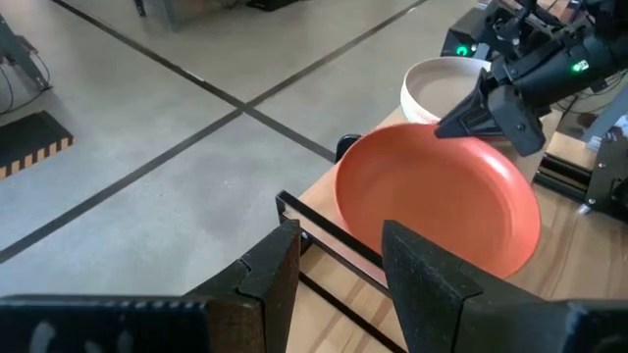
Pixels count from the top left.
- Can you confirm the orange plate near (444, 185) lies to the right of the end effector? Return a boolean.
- True
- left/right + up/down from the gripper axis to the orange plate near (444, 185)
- 134 millimetres right; 74 millimetres down.
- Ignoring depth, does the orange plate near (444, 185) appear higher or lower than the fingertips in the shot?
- Higher.
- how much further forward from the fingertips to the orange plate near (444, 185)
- 239 millimetres.
